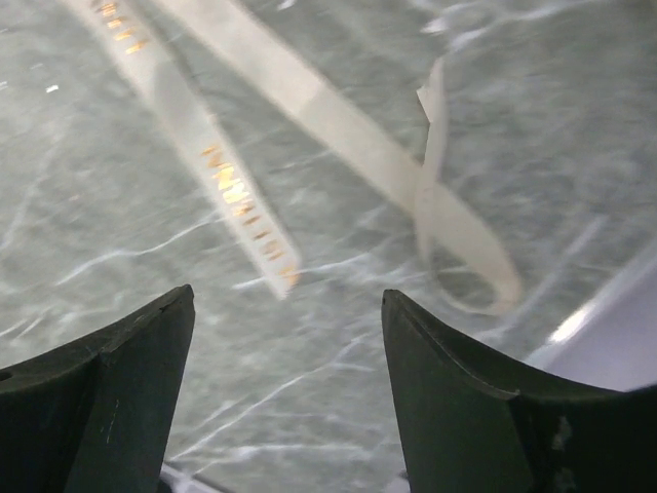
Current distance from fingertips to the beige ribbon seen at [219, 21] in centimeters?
Around 14.7 cm, I'd say.

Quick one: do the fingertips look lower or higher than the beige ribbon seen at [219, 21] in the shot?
In the shot, the fingertips appear lower than the beige ribbon seen at [219, 21].

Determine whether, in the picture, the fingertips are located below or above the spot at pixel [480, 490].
The fingertips appear above the spot at pixel [480, 490] in the picture.

